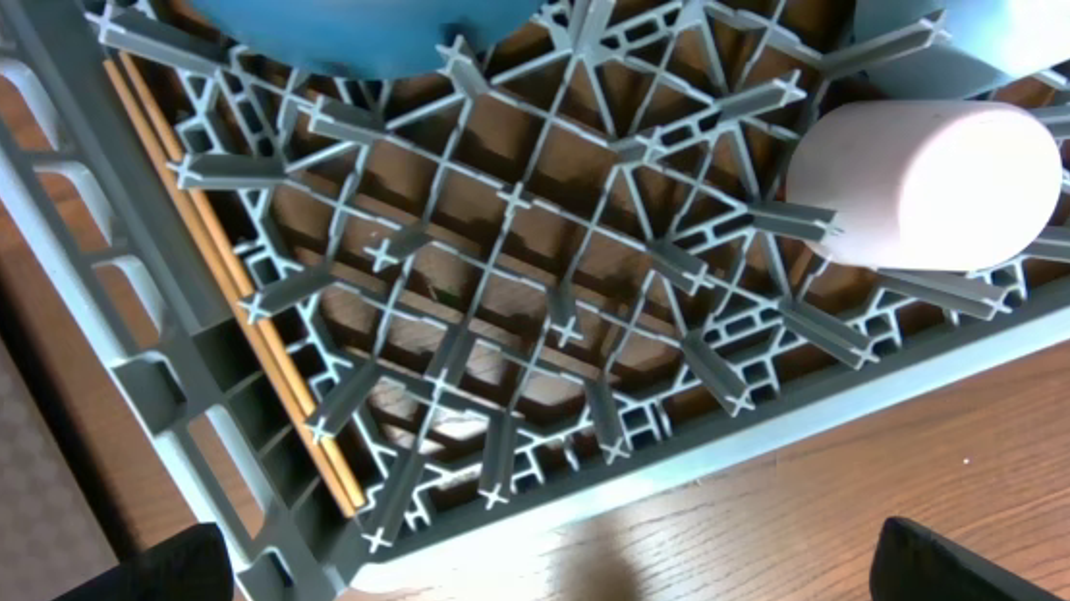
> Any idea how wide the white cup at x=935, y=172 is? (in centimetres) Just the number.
6
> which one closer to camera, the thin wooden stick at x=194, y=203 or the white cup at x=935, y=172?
white cup
